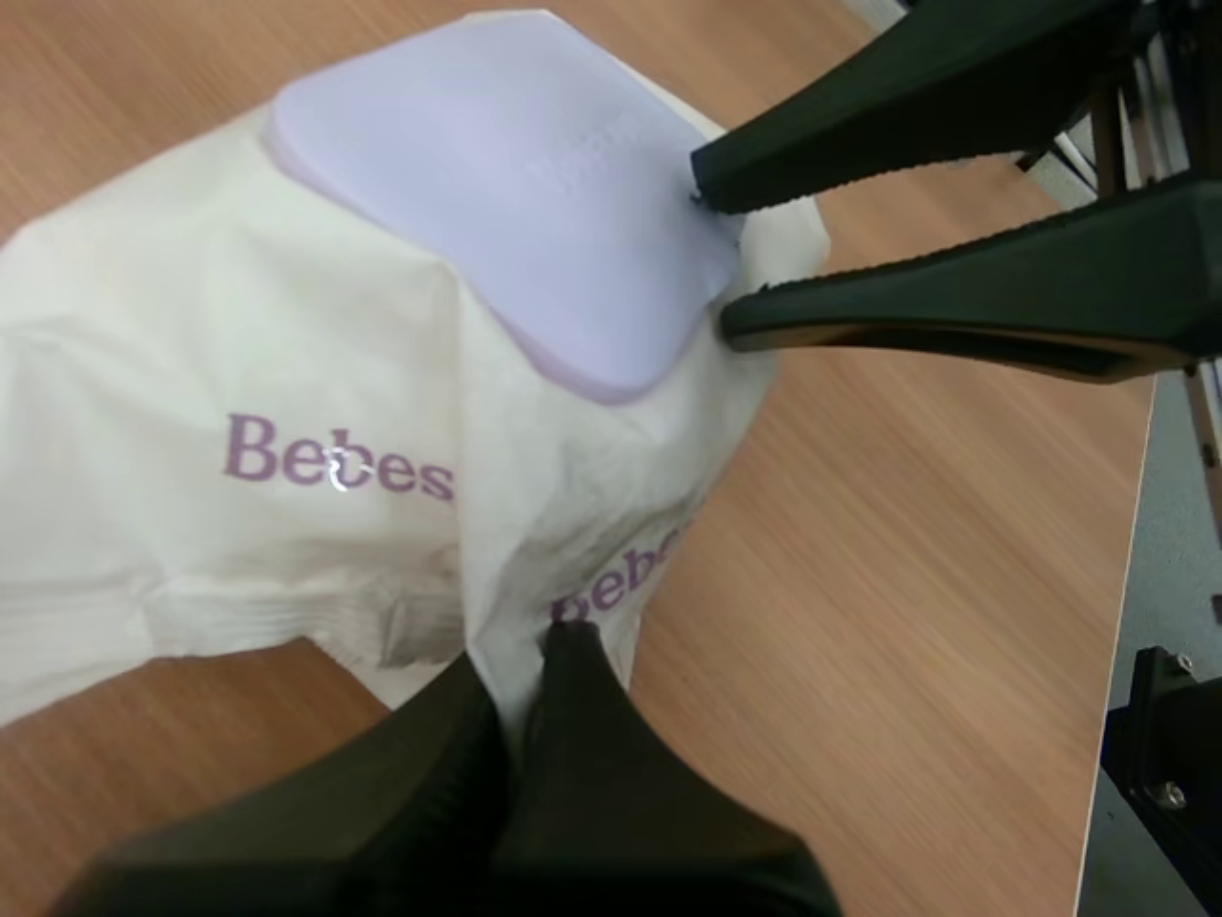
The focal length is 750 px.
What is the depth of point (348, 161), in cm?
12.0
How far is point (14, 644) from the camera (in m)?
0.117
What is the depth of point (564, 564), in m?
0.118
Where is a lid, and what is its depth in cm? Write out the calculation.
Position in the image: (503, 180)
Endpoints: (371, 54), (703, 312)
Span in the image = √((703 - 371)² + (312 - 54)²) = 420 px
True span ≈ 7.8 cm
Depth = focal length · true span / span in the image = 750 · 7.8 / 420 = 13.9 cm
